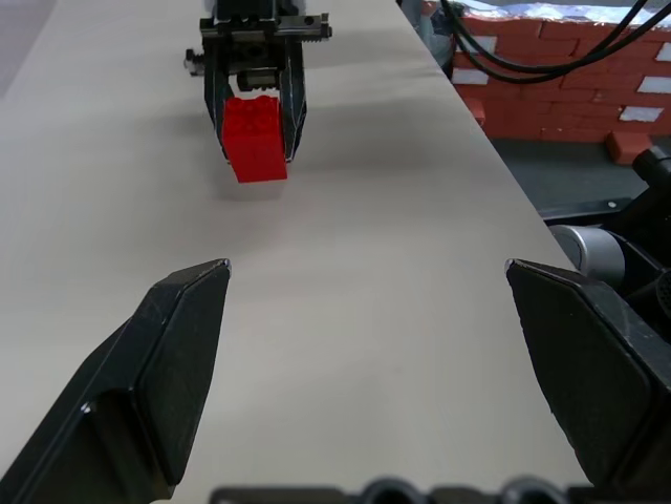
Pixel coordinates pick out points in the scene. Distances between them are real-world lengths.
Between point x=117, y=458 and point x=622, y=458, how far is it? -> That's roughly 3.1 inches.
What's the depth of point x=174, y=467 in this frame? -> About 2.7 inches.
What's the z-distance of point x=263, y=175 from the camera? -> 9.8 inches or so.
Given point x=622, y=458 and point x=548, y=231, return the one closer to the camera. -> Point x=622, y=458 is nearer the lens.
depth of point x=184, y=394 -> Close to 2.9 inches.
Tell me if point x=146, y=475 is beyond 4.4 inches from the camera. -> No
